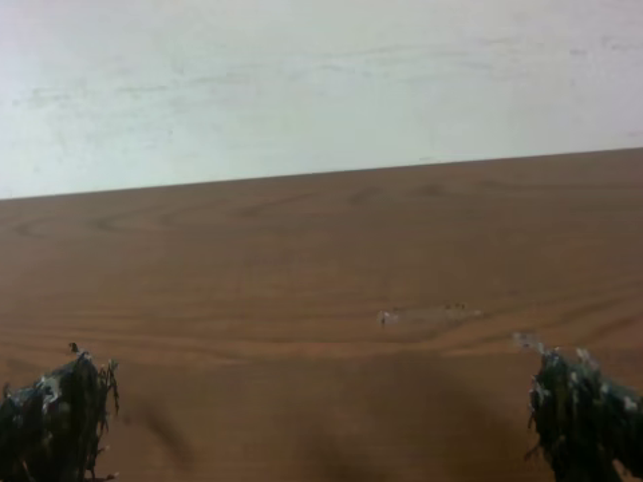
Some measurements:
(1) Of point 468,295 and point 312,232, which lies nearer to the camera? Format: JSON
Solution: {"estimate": "point 468,295"}
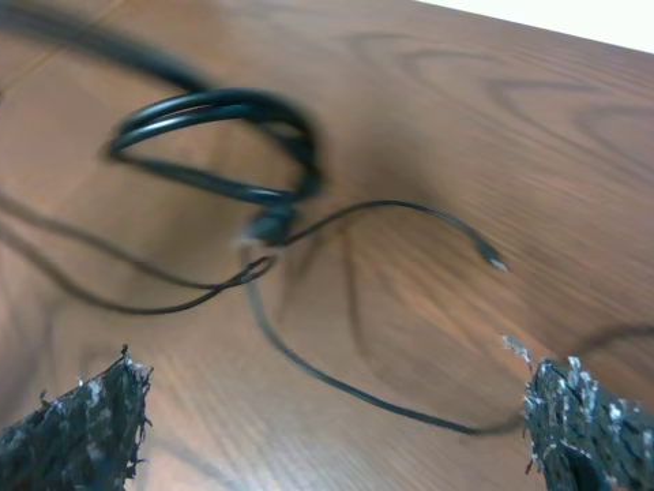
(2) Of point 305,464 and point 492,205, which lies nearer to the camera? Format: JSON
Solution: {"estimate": "point 305,464"}
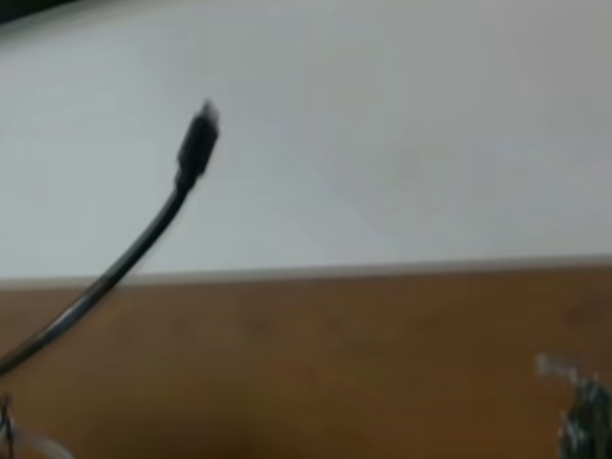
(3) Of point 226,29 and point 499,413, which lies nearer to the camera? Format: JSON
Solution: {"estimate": "point 499,413"}
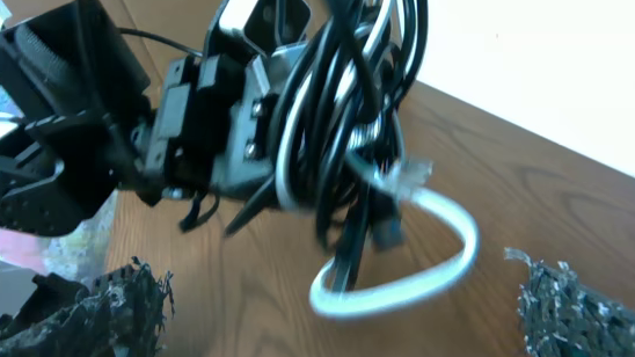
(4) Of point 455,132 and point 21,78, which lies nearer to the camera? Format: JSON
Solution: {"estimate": "point 21,78"}
